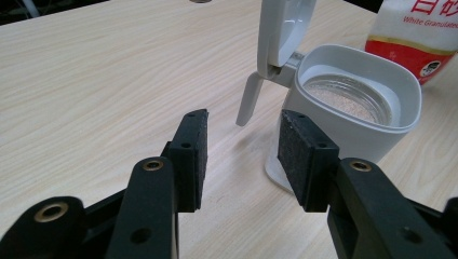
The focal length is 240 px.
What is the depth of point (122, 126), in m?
0.242
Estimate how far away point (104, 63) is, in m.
0.307
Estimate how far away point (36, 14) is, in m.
1.247
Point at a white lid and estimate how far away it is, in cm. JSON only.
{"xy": [280, 37], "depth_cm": 12.1}
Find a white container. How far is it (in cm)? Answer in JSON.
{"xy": [355, 91], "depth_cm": 17.9}
